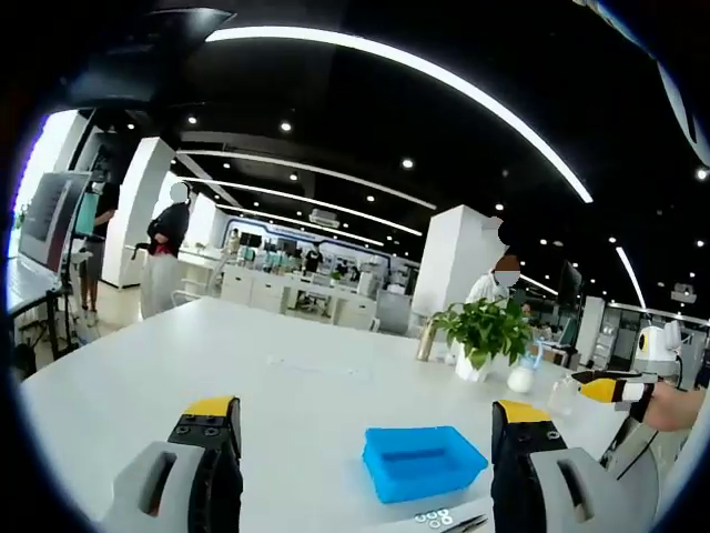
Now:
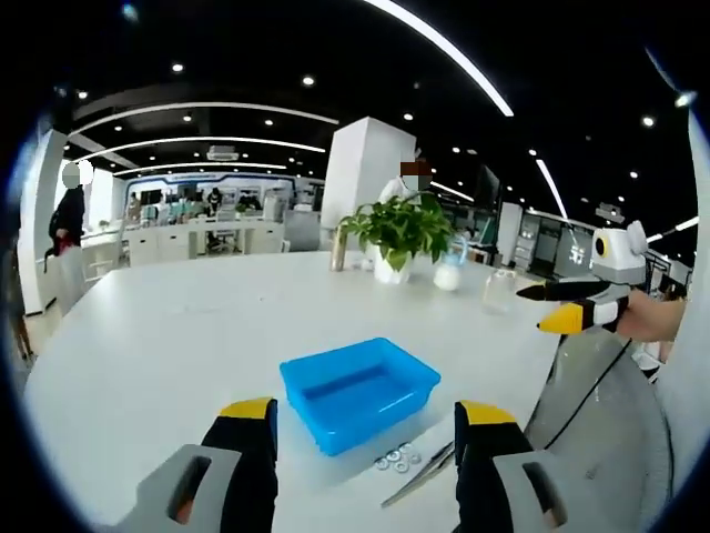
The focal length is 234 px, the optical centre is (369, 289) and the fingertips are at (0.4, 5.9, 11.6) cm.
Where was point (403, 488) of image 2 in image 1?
out of view
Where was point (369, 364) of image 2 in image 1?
[436, 446]
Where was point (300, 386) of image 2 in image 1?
[380, 450]
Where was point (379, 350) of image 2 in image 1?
[446, 436]
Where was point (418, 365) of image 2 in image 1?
[473, 452]
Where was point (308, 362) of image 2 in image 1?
[390, 433]
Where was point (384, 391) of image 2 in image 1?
[441, 467]
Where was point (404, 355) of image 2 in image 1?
[463, 442]
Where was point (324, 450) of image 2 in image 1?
[380, 497]
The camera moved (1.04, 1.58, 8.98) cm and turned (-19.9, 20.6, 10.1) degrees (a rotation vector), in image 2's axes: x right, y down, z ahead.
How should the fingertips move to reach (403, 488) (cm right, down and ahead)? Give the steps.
Same point in image 1: out of view, so can't triangulate
Depth ≈ 16.8 cm
Right of the camera ≈ 3.4 cm
Down from the camera ≈ 19.8 cm
From the fingertips = (right, down, depth) - fingertips = (3.4, 19.8, 16.8) - (0.4, 5.9, 11.6) = (3.0, 13.9, 5.2) cm
Between the fingers? no
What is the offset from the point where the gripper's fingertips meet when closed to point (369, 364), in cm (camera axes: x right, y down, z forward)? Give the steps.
Same point in image 1: (436, 446)
Lens distortion: too large to triangulate
Depth ≈ 34.6 cm
Right of the camera ≈ 0.1 cm
Down from the camera ≈ 11.6 cm
From the fingertips = (right, down, depth) - fingertips = (0.1, 11.6, 34.6) - (0.4, 5.9, 11.6) = (-0.3, 5.7, 23.0) cm
Between the fingers? no
